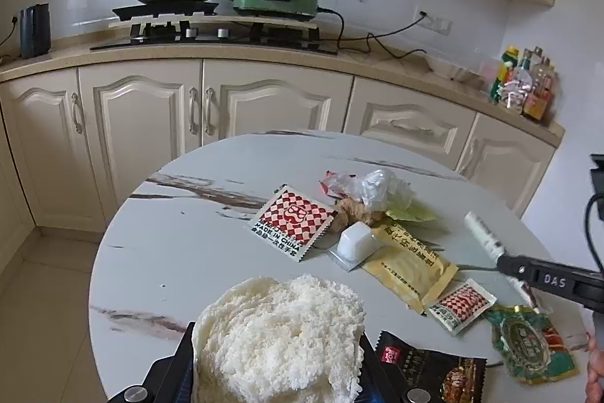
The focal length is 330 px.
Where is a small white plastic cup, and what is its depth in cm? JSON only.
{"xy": [355, 240], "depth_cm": 35.7}
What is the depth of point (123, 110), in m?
0.96
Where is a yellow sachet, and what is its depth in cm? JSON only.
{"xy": [409, 269], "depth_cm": 35.5}
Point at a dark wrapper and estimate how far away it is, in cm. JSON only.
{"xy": [438, 367], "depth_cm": 25.8}
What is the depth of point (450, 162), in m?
0.99
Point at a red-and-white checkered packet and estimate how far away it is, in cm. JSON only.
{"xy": [296, 222], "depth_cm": 38.7}
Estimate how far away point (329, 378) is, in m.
0.09
